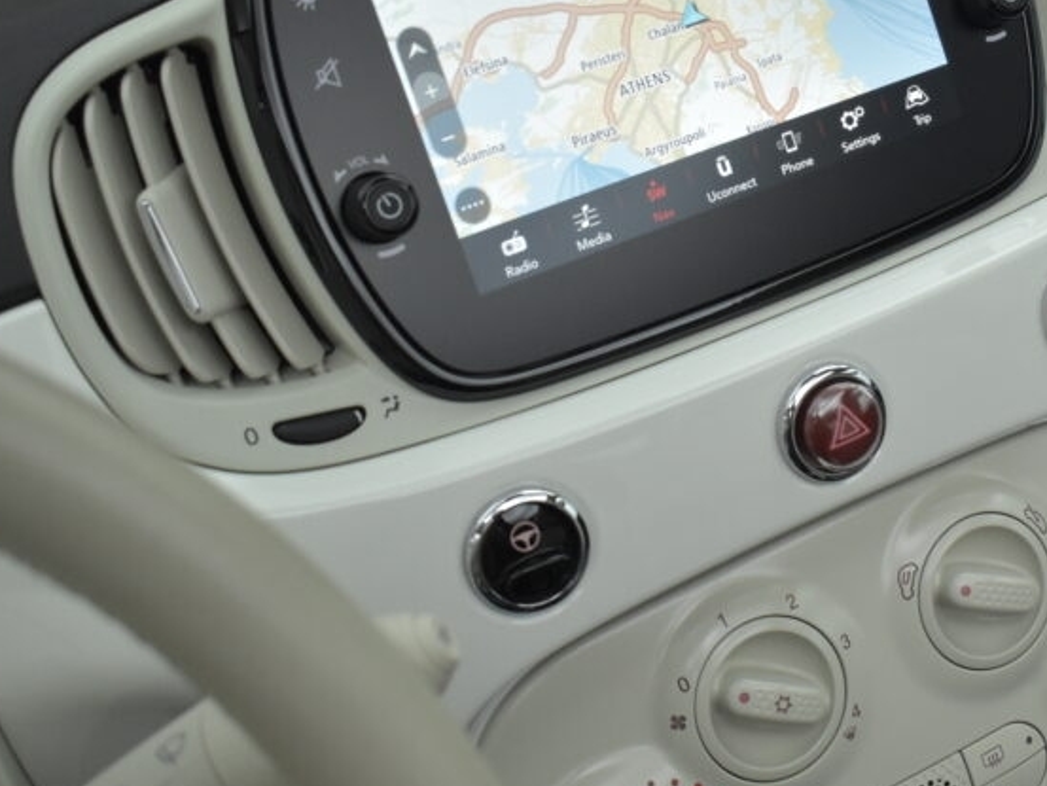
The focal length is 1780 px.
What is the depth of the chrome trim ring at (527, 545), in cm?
45.3
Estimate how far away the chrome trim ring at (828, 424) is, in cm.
48.5
